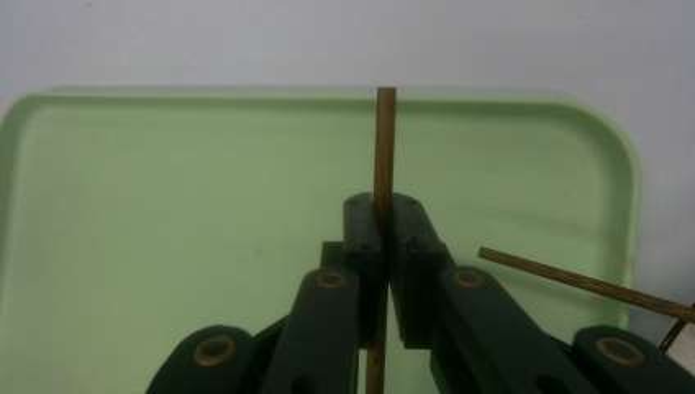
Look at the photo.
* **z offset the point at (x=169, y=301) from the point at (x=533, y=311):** 0.064 metres
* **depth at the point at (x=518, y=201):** 0.156 metres
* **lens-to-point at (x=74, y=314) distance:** 0.242 metres
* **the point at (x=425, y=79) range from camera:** 0.174 metres
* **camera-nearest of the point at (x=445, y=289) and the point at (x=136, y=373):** the point at (x=445, y=289)
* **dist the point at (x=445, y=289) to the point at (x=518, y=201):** 0.107 metres
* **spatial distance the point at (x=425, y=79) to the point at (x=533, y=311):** 0.116 metres
